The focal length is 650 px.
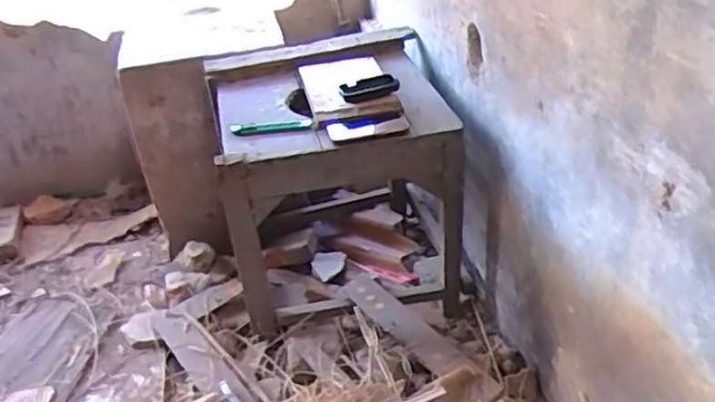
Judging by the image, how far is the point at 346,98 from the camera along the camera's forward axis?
3.892 feet

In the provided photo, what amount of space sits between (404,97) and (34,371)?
0.929 metres

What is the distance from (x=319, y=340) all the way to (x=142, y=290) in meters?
0.501

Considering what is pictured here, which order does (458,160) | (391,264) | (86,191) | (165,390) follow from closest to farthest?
(458,160)
(165,390)
(391,264)
(86,191)

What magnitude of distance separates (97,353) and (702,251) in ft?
3.842

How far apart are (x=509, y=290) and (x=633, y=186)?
0.510 meters

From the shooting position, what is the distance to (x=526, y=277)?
1.138m

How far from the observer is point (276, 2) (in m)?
1.934

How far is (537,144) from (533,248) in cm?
21.2

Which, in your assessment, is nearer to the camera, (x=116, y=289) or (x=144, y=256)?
(x=116, y=289)

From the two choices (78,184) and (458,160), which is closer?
(458,160)

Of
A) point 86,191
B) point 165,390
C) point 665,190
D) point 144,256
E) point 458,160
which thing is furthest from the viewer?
point 86,191

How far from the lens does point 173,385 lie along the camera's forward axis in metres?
1.214

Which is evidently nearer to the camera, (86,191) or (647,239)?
(647,239)

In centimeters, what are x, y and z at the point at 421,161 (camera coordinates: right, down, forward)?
(10.4, -6.4, 105.4)

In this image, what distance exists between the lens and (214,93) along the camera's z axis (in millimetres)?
1379

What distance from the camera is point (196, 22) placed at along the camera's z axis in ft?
5.728

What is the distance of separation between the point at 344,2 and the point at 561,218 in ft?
3.781

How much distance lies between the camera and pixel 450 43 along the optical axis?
1.211m

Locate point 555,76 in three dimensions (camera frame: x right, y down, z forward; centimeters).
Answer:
(25.6, -16.1, 84.0)

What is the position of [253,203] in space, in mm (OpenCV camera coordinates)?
(-191, 4, 1192)

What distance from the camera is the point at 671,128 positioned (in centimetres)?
66.1

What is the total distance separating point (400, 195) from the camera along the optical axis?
61.55 inches
